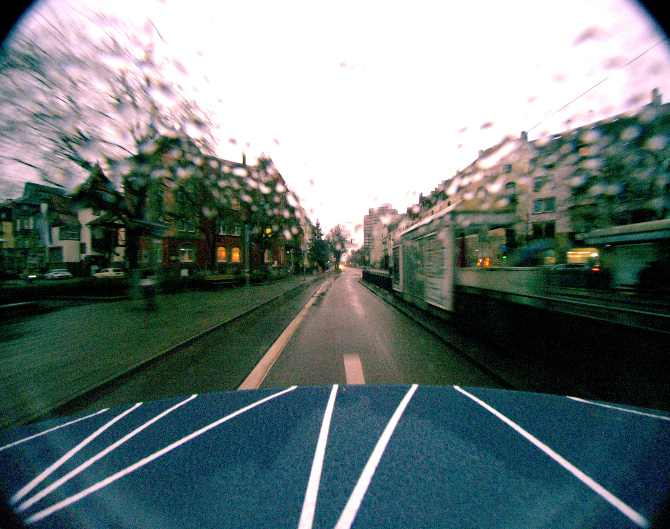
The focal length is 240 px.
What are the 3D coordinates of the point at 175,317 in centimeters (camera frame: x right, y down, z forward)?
(-503, 156, 736)

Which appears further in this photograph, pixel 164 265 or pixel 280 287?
pixel 164 265

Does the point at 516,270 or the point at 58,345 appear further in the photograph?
the point at 58,345

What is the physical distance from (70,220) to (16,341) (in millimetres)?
52392

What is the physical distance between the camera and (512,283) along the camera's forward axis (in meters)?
3.47

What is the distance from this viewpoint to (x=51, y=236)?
131ft

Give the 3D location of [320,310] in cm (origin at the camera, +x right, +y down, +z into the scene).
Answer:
(-59, 161, 882)

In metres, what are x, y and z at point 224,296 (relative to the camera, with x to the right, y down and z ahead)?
(-5.73, 1.50, 12.02)

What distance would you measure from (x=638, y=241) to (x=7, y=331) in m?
18.8

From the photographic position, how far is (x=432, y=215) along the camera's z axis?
2166 inches

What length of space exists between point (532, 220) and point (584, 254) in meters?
7.33

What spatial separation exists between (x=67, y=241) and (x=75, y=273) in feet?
17.5

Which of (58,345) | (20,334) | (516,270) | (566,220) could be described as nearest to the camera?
(516,270)

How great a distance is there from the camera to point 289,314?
817 cm

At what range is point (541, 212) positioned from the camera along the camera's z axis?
33993 mm

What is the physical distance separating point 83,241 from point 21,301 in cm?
4879

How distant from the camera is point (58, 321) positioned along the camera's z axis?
652 centimetres

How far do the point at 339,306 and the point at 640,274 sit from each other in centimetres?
1159

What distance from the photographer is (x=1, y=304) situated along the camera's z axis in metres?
5.67

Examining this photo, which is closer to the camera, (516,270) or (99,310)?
(516,270)

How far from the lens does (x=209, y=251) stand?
33.1 meters

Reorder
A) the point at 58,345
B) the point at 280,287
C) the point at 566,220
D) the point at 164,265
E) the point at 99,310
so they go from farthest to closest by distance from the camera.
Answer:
the point at 566,220 → the point at 164,265 → the point at 280,287 → the point at 99,310 → the point at 58,345

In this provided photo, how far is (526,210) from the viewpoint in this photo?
3487cm
